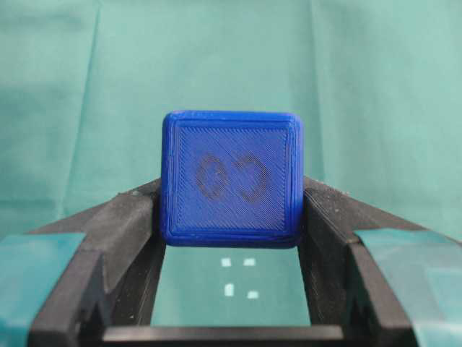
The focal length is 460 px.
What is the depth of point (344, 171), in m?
0.429
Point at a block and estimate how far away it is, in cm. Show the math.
Pixel: (233, 164)
Opposite edges: (162, 177), (303, 180)
Size in pixels = √((303 - 162)² + (180 - 177)²) = 141 px
Physical size ≈ 4.2 cm
Depth = focal length · physical size / size in pixels = 460 · 4.2 / 141 = 13.7 cm
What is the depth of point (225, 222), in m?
0.135
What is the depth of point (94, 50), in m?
0.483
